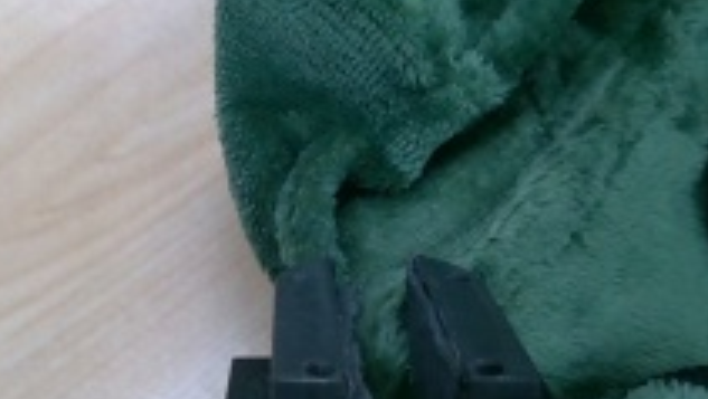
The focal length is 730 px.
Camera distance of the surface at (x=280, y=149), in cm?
11.5 centimeters
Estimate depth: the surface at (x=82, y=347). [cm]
16.9 centimeters
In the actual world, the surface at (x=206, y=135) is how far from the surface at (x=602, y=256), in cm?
11.8 centimeters
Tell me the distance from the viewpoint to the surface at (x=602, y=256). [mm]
120 millimeters
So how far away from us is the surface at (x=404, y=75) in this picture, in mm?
113 millimeters
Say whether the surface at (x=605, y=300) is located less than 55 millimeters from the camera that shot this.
No
